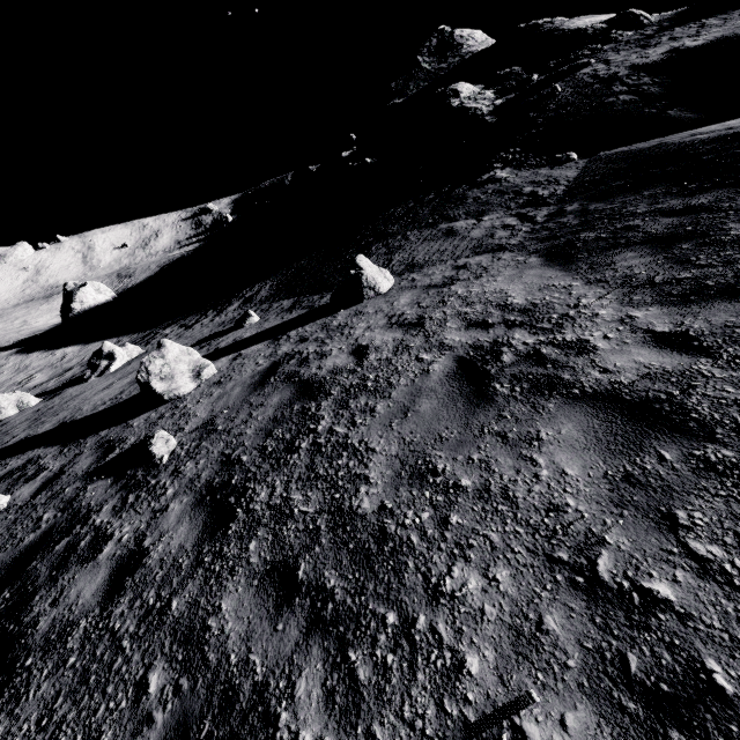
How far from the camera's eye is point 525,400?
3545 millimetres

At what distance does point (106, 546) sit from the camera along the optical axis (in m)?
4.17

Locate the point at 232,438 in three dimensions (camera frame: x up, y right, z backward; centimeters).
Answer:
(-97, -194, -523)

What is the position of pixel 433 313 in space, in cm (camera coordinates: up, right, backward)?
(100, 112, -657)

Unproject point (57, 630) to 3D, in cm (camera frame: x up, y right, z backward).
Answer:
(-236, -283, -335)

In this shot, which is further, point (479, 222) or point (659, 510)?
point (479, 222)

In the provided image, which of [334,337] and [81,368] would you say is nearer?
[334,337]

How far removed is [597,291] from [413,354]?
265 centimetres

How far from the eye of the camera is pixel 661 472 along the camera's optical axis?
246cm

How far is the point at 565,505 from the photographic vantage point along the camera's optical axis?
2.51m

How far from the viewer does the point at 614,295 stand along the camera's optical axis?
4820 mm

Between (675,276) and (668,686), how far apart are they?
4.59m

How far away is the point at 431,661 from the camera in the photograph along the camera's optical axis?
2043 mm

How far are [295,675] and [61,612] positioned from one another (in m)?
2.83

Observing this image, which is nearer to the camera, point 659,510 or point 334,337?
point 659,510

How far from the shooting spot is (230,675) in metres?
2.41

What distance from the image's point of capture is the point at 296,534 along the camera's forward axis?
3.21 m

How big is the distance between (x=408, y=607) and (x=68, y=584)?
3762mm

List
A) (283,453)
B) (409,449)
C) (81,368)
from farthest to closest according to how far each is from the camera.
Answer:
(81,368)
(283,453)
(409,449)

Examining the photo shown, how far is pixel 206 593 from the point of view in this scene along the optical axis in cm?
306

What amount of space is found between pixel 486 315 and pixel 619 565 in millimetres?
4100

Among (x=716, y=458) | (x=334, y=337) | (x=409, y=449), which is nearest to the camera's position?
(x=716, y=458)

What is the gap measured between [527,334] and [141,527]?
16.9 feet
